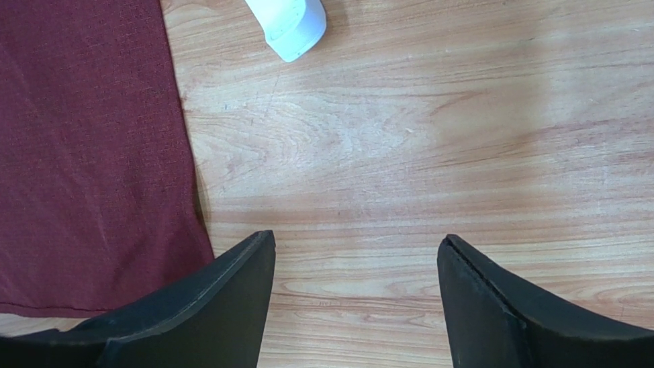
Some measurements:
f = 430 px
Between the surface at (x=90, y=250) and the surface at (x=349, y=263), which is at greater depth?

The surface at (x=90, y=250).

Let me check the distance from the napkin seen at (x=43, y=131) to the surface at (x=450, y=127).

About 31.0 centimetres.

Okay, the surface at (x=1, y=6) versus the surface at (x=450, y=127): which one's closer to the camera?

The surface at (x=450, y=127).

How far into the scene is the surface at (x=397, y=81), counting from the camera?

About 22.9 centimetres.

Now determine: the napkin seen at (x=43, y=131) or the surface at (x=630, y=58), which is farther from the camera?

The napkin seen at (x=43, y=131).

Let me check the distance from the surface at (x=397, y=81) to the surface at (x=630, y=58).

About 10.8 centimetres.

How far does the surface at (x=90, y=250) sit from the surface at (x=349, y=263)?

About 22.9 centimetres.

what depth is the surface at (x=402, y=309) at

About 26.6 centimetres.

